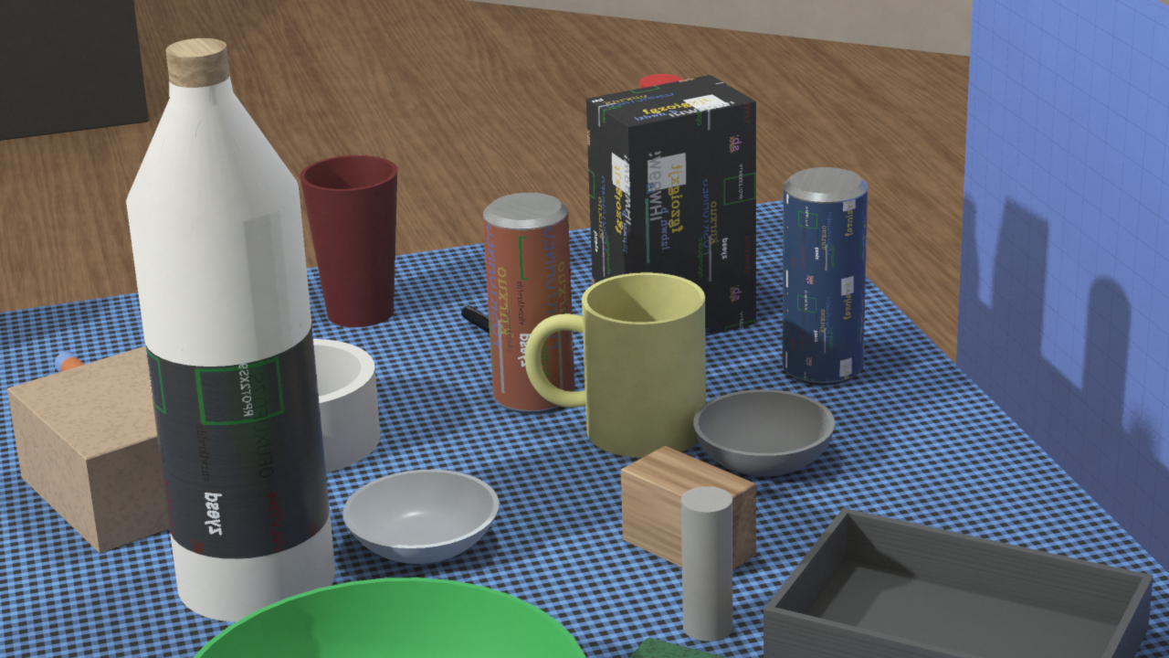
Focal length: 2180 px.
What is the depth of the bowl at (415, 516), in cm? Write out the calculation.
Physical span ≈ 8.6 cm
Edge pixels: (343, 516), (494, 516)
Apparent span = 494 - 343 = 151 px
Distance from the camera = focal length * physical span / apparent span = 2180 * 8.6 / 151 = 124.2 cm
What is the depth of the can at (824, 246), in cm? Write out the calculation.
Physical span ≈ 14.1 cm
Edge pixels: (823, 385), (825, 167)
Apparent span = sqrt((825 - 823)^2 + (385 - 167)^2) = 218 px
Distance from the camera = focal length * physical span / apparent span = 2180 * 14.1 / 218 = 141.0 cm
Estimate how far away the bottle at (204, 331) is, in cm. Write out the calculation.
Physical span ≈ 8.6 cm
Edge pixels: (144, 339), (310, 317)
Apparent span = sqrt((310 - 144)^2 + (339 - 317)^2) = 167 px
Distance from the camera = focal length * physical span / apparent span = 2180 * 8.6 / 167 = 112.3 cm
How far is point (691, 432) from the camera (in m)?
1.34
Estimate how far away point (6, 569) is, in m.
1.24
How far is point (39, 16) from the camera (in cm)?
422.4
